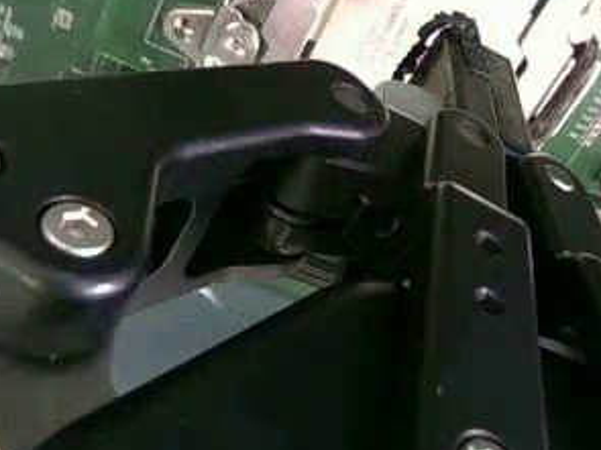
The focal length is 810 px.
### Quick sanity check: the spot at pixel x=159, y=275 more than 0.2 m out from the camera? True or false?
False.

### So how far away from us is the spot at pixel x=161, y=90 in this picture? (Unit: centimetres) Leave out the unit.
9.8

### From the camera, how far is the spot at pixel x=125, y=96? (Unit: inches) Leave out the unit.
3.7

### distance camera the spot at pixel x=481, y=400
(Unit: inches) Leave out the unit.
2.8

